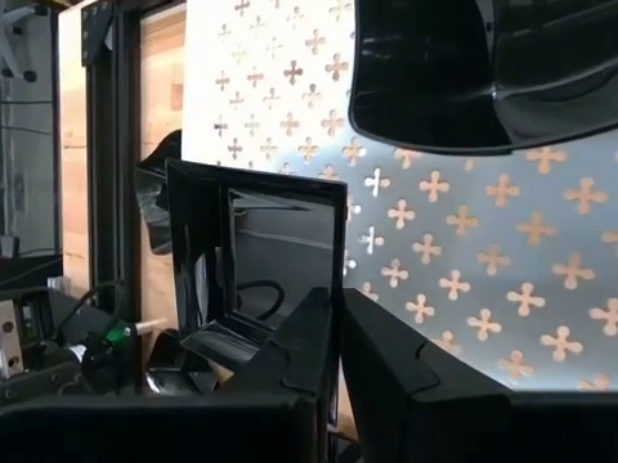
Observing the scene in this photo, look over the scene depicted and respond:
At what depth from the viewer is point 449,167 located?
0.340ft

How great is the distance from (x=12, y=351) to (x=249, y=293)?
191 mm

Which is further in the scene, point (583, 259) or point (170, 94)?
point (170, 94)

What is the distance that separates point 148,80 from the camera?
0.409 metres

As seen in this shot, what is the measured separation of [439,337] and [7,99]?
12.268ft

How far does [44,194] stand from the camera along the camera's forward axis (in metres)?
2.687

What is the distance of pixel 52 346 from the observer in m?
0.258

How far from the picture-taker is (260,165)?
142mm

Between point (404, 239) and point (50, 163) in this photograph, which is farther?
point (50, 163)

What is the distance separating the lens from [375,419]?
0.244ft

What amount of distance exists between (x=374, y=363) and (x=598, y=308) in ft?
0.167

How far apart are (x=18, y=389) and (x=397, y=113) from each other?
0.260m

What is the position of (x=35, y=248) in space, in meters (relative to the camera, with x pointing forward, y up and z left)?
(2.841, -0.120, 1.896)

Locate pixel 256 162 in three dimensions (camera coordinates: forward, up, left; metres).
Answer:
(0.143, 0.024, 0.018)

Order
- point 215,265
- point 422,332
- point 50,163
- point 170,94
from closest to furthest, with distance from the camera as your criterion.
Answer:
point 422,332
point 215,265
point 170,94
point 50,163

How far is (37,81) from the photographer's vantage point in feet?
8.597

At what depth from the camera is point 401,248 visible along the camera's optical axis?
0.113 metres
